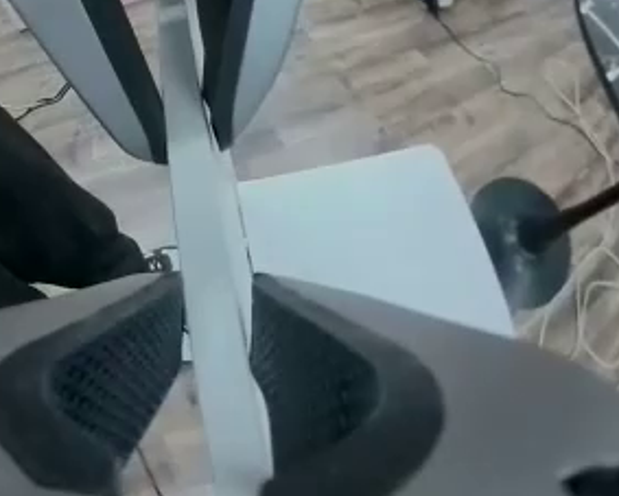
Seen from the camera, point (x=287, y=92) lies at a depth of 1.09 m.
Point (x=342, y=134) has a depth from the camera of 1.09 m.
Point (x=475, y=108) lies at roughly 1.20 m from the camera.
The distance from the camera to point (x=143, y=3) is 1.05 m.
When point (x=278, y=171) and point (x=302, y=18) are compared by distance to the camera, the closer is point (x=278, y=171).
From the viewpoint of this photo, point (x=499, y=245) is 1.06 m away.
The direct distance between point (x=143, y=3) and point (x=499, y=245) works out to 1.68 m.
